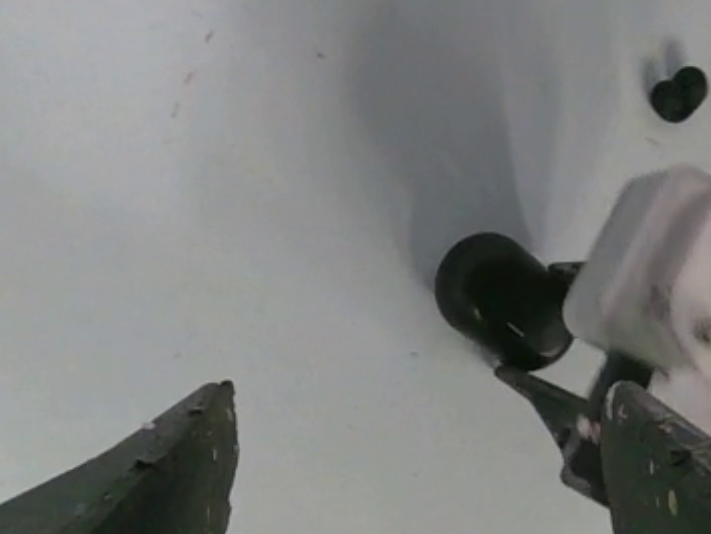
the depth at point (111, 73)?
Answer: approximately 27.6 centimeters
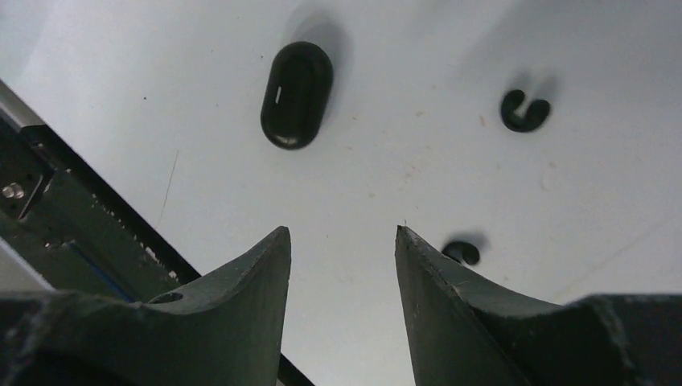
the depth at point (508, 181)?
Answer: approximately 21.7 centimeters
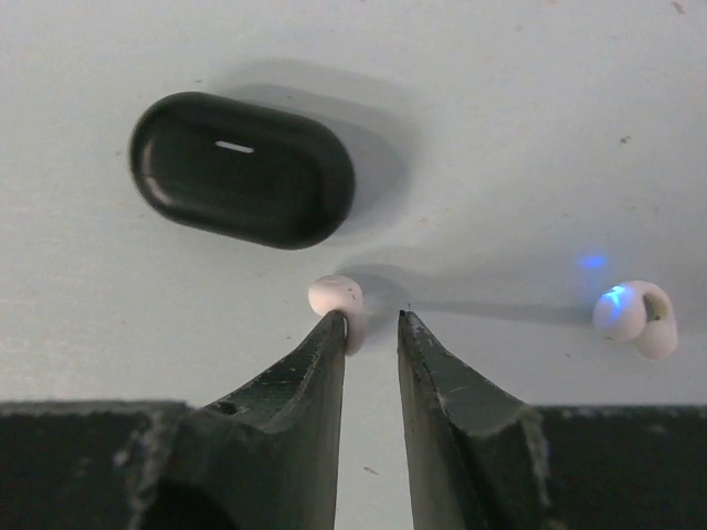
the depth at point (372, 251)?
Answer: approximately 15.7 centimeters
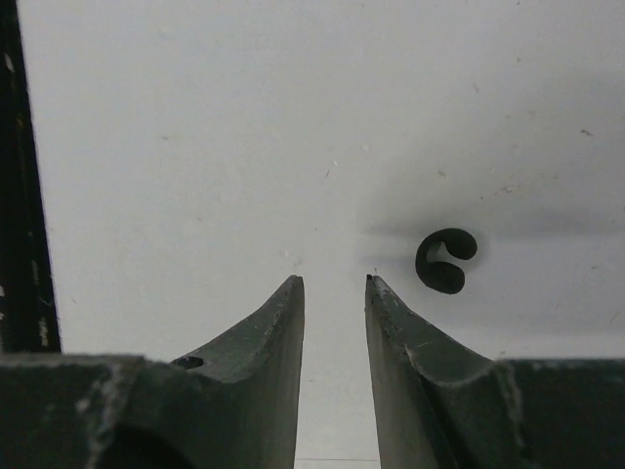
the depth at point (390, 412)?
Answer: approximately 8.2 centimeters
